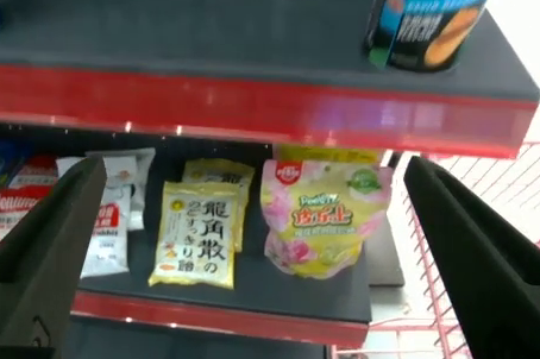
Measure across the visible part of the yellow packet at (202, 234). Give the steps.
True span ≈ 12.3 cm
Endpoints: (160, 232), (233, 236)
Apparent span = sqrt((233 - 160)^2 + (236 - 232)^2) = 73 px
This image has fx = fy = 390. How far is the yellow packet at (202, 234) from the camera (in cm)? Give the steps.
Distance = focal length * true span / apparent span = 390 * 12.3 / 73 = 65.7 cm
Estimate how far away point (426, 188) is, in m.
0.11
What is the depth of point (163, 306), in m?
0.60
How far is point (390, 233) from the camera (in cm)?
118.5
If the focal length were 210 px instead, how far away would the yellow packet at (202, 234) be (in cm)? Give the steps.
Distance = focal length * true span / apparent span = 210 * 12.3 / 73 = 35.4 cm
